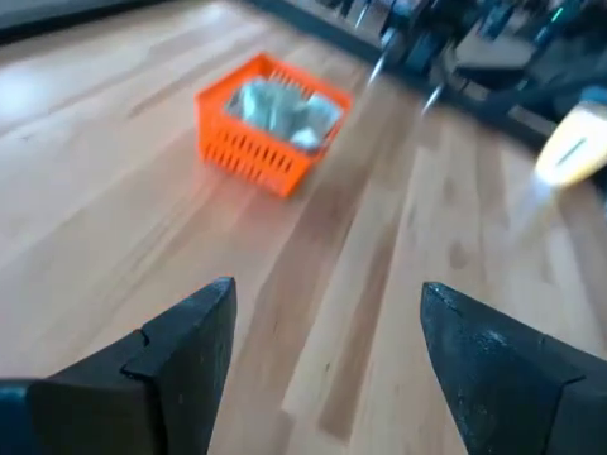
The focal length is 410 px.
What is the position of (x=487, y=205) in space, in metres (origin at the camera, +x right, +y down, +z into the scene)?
(0.226, -0.027, 0.505)

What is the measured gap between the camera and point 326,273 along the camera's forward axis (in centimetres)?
32.5

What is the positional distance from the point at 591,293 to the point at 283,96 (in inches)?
15.25

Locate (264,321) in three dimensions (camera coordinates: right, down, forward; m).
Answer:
(-0.026, 0.063, 0.272)

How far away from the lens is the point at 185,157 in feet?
1.191

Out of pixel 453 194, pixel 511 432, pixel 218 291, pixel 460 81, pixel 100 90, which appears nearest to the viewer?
pixel 511 432

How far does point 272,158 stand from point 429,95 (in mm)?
474

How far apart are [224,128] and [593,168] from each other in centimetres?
56.4

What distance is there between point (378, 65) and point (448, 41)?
118 mm

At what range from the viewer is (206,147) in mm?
361

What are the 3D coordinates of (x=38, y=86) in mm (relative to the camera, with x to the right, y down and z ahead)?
(-234, -125, 356)

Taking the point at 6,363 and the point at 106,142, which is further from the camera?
the point at 106,142

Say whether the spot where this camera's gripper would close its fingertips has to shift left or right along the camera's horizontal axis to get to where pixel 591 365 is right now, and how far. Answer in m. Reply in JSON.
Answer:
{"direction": "right", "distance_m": 0.037}

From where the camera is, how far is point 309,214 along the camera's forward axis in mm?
369

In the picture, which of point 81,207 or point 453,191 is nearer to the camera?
point 81,207

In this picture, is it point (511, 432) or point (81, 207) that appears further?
point (81, 207)

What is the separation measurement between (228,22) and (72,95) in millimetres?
337

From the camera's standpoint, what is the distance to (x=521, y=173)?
0.615m

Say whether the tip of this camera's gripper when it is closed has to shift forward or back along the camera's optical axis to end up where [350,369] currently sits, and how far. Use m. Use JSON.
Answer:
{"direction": "forward", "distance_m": 0.160}

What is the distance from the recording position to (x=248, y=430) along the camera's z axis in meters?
0.220

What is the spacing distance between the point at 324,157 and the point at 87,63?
10.23 inches

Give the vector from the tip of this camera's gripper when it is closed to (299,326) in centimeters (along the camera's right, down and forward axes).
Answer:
(-1.2, 4.8, 17.0)

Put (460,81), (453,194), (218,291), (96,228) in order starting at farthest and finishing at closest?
(460,81)
(453,194)
(96,228)
(218,291)

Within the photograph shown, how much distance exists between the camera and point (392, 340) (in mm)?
300

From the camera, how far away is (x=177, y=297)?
26.2 centimetres

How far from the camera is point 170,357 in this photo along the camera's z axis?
66mm

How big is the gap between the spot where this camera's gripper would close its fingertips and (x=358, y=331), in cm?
19.5
